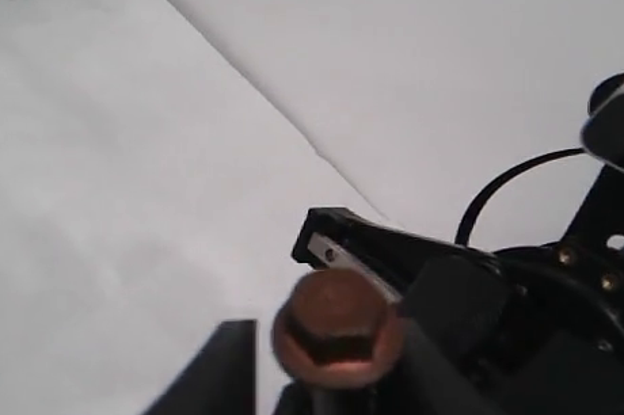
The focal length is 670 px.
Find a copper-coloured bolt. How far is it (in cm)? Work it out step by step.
Position in the image: (337, 332)
Endpoints: (293, 292), (379, 378)
Size in pixels = √((379 − 293)² + (378 − 292)²) = 122 px
Physical size ≈ 1.7 cm
Depth = focal length × physical size / size in pixels = 670 × 1.7 / 122 = 9.3 cm
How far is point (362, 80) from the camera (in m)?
0.71
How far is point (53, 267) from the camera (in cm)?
47.9
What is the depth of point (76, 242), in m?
0.51
